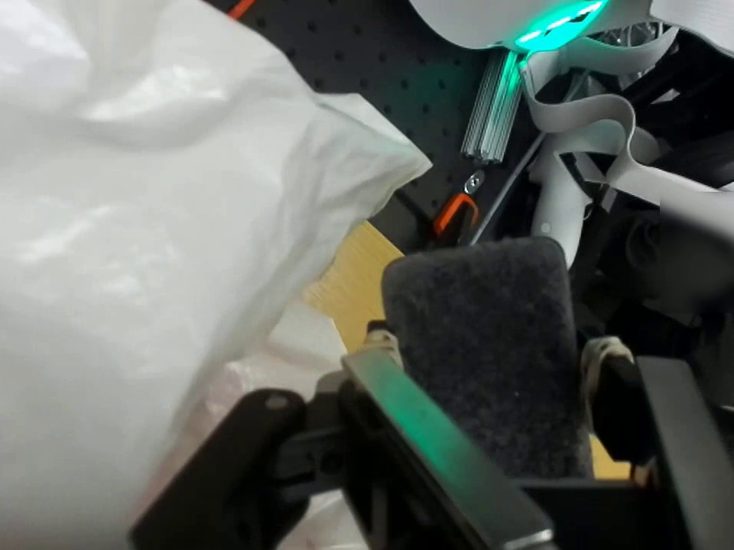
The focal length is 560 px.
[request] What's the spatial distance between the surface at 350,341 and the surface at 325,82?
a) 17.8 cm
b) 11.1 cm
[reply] a) 17.8 cm
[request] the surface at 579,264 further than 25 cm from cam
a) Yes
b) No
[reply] a) Yes
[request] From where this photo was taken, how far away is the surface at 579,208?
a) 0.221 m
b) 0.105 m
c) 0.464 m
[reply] c) 0.464 m
